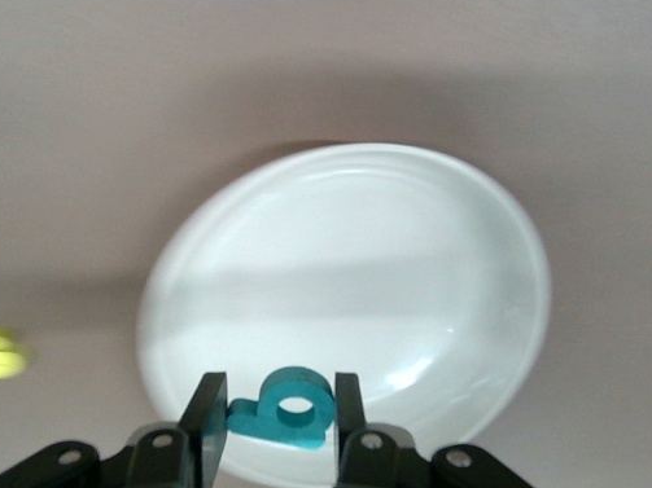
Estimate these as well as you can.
[request] Where along the depth axis is the beige plate @ (345, 271), counting from the camera (cm)? Say it as you would aloud. It may not be in the frame, in which case answer 'skip'.
[reply] Twenty-five centimetres
